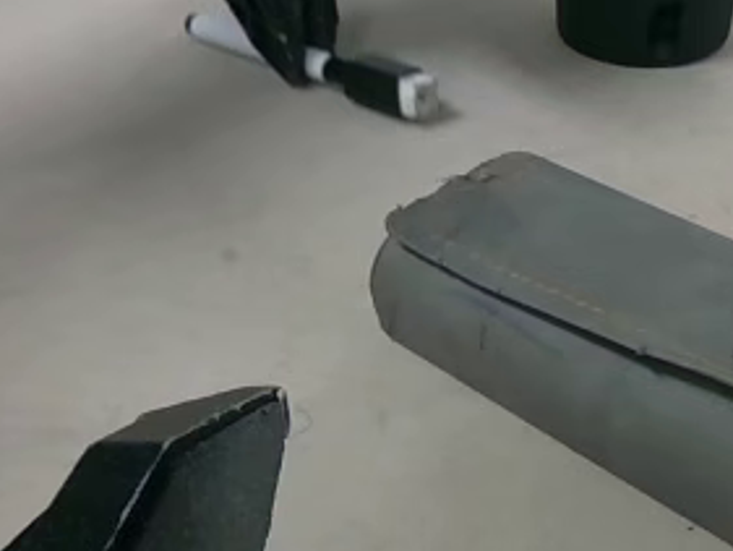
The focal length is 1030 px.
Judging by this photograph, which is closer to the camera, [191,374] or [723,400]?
[723,400]

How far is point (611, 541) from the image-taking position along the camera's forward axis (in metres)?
0.180

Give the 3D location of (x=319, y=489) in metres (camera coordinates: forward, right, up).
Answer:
(0.197, -0.008, -0.041)

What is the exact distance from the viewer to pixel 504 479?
0.194m

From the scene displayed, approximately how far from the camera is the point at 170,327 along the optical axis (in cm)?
24.2

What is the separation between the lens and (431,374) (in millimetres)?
220

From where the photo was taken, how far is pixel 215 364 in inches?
9.05

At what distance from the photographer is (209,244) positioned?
267mm

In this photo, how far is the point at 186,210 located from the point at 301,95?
0.219 feet

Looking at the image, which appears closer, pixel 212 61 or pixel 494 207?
pixel 494 207

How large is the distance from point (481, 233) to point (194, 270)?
8.2 cm

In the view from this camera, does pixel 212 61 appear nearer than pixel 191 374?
No

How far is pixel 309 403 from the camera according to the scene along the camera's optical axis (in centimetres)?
21.7

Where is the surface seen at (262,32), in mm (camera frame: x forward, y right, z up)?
(329, -31, 75)

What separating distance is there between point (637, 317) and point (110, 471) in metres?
0.126

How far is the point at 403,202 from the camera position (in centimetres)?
27.5

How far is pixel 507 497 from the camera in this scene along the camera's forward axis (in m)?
0.191

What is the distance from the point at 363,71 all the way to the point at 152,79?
0.241 ft

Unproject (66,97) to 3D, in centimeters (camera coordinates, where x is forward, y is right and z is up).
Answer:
(33.8, -9.2, 5.5)

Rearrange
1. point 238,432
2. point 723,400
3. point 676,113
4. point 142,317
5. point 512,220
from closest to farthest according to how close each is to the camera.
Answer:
point 238,432, point 723,400, point 512,220, point 142,317, point 676,113

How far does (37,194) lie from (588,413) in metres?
0.172

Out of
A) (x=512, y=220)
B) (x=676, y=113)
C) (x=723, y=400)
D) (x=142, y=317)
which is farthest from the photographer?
(x=676, y=113)

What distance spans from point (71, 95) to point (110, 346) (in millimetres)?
129
